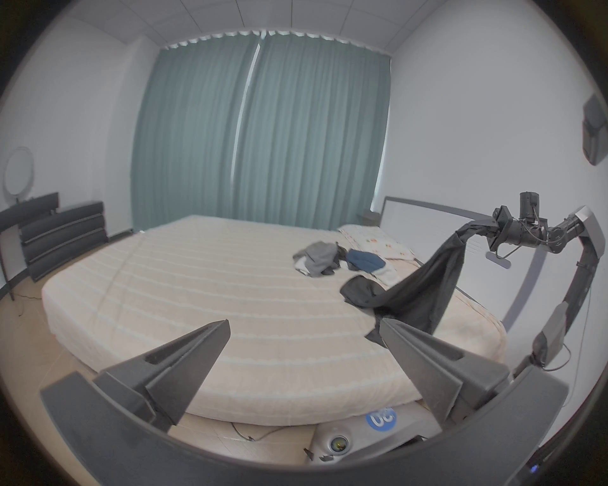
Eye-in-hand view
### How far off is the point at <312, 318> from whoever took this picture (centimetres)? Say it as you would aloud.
forty-eight centimetres

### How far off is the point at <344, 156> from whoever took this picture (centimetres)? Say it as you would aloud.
one hundred seventy-three centimetres

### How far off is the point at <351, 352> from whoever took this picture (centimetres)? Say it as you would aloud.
thirty-seven centimetres

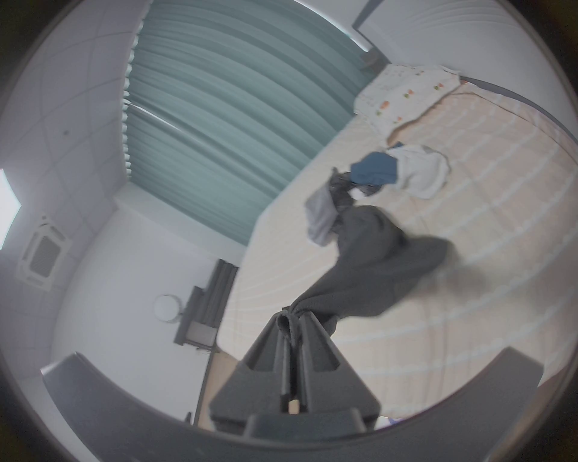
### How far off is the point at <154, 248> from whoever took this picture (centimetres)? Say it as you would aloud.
two hundred thirty-two centimetres

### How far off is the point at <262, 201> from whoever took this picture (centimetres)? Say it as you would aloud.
two hundred fourteen centimetres

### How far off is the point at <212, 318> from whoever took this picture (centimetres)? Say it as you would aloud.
two hundred twenty-two centimetres

